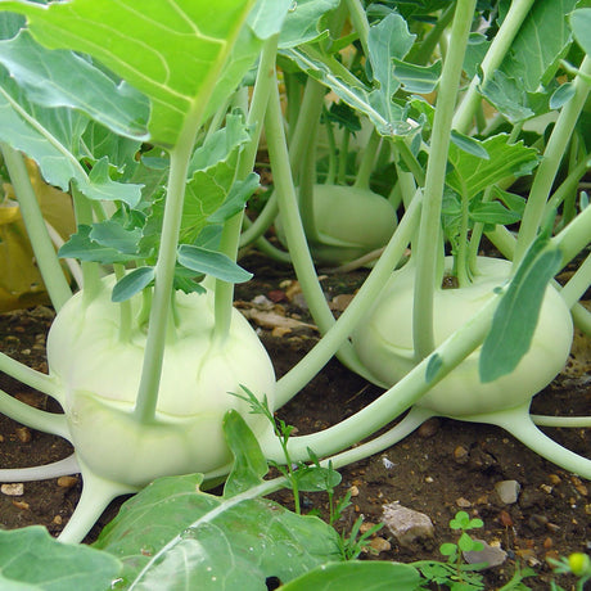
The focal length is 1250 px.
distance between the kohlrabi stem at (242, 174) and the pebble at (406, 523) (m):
0.168
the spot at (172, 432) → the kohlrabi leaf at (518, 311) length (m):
0.181
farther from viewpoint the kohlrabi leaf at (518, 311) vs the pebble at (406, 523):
pebble
